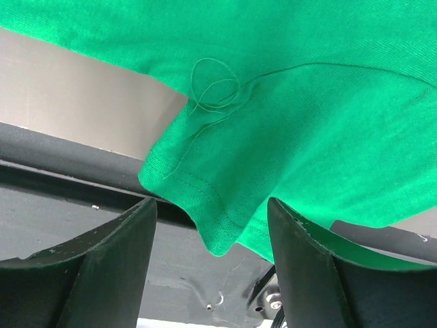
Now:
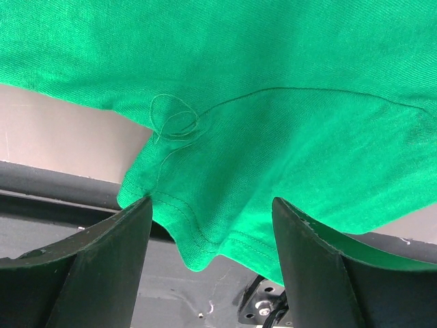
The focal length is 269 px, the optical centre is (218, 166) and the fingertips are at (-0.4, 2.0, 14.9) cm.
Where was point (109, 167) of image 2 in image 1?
[134, 140]
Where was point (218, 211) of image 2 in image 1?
[248, 192]
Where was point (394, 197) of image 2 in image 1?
[419, 190]
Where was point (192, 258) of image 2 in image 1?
[215, 242]
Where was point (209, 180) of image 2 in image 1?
[238, 160]
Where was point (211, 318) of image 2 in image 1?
[219, 310]
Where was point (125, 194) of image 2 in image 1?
[148, 170]
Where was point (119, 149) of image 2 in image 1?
[148, 120]
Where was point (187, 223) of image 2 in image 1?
[210, 206]
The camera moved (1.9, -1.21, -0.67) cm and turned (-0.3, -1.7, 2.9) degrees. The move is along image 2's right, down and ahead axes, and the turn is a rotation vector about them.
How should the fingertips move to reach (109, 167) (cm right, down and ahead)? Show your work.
Same point in image 1: (134, 140)
Lens distortion: small
Without the rotation = (134, 140) rotated by (0.3, 1.7, -2.9) degrees = (141, 143)
Disparity in x = 141 − 109 = 32 px
Pixels from centre = 141 − 218 = -77 px
Depth = (focal length × move right − pixels from centre × move ahead) / disparity = (269 × 1.9 − (-77) × (-0.67)) / 32 = (511.1 − 51.59) / 32 = 459.51 / 32 = 14.4 cm
Right of the camera = (x − centre x) × depth / focal length = (109 − 218) × 14.4 / 269 = -5.8 cm
Down from the camera = (y − centre y) × depth / focal length = (167 − 166) × 14.4 / 269 = 0.1 cm
Offset = (right, down, depth) − fingertips = (-5.8, 0.1, 14.4) − (-0.4, 2.0, 14.9) = (-5.4, -1.9, -0.5) cm
Would closing now pinch that exact spot? no
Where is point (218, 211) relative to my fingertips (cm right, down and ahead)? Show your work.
Same point in image 1: (248, 192)
Lens distortion: small
Without the rotation = (248, 192) rotated by (0.3, 1.7, -2.9) degrees = (257, 189)
Disparity in x = 257 − 218 = 39 px
Pixels from centre = 257 − 218 = 39 px
Depth = (focal length × move right − pixels from centre × move ahead) / disparity = (269 × 1.9 − 39 × (-0.67)) / 39 = (511.1 − (-26.13)) / 39 = 537.23 / 39 = 13.8 cm
Right of the camera = (x − centre x) × depth / focal length = (218 − 218) × 13.8 / 269 = 0.0 cm
Down from the camera = (y − centre y) × depth / focal length = (211 − 166) × 13.8 / 269 = 2.3 cm
Offset = (right, down, depth) − fingertips = (0.0, 2.3, 13.8) − (-0.4, 2.0, 14.9) = (0.4, 0.3, -1.1) cm
Would closing now pinch that exact spot? yes
